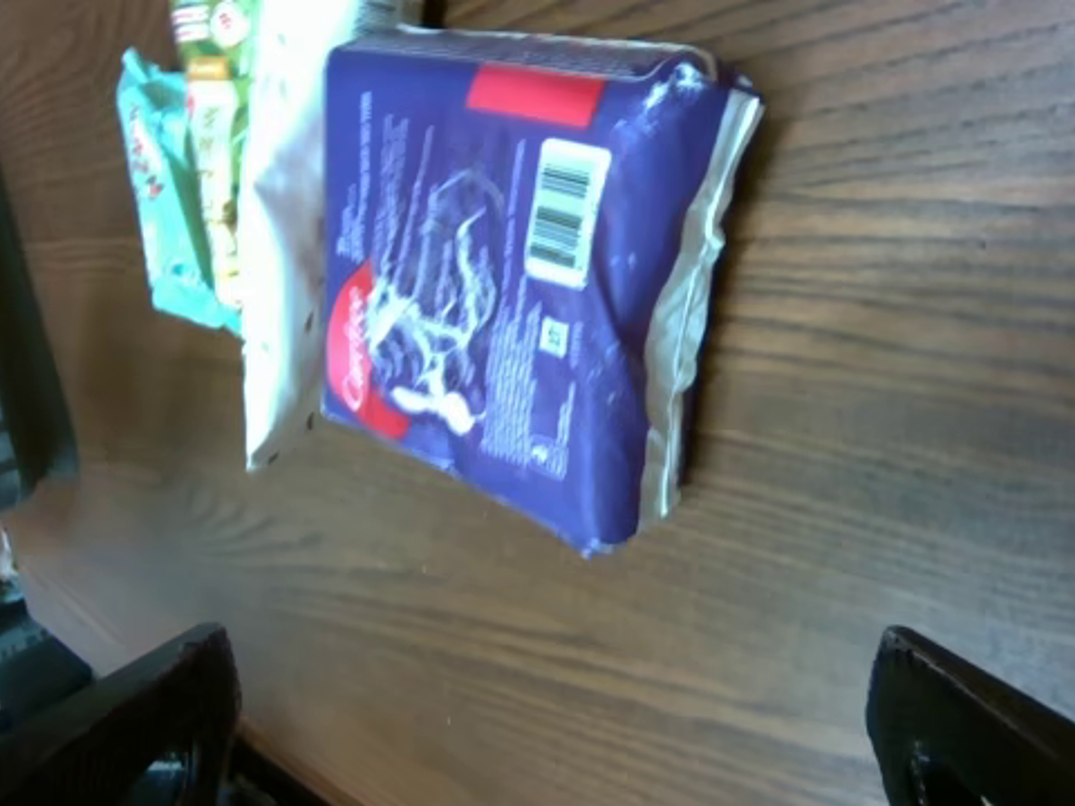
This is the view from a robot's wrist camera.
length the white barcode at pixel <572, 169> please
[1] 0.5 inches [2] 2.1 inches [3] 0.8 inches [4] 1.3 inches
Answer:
4
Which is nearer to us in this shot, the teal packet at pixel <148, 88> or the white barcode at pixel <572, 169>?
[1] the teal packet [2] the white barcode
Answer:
2
